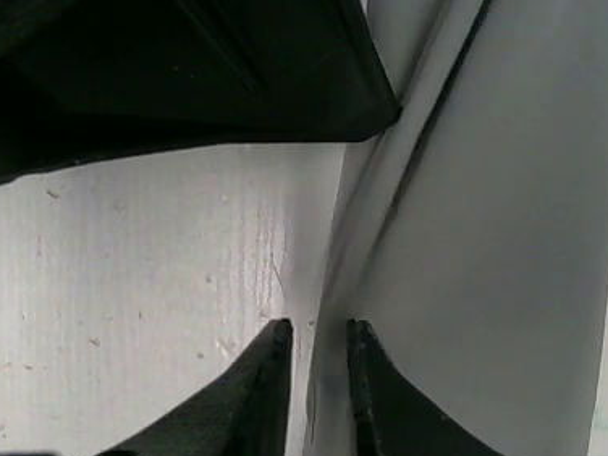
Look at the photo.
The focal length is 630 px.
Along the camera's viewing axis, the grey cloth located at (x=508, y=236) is 6.4 inches out.
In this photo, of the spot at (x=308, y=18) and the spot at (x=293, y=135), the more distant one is the spot at (x=293, y=135).
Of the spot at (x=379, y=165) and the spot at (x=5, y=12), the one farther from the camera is the spot at (x=379, y=165).
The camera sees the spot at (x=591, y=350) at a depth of 6.6 inches.
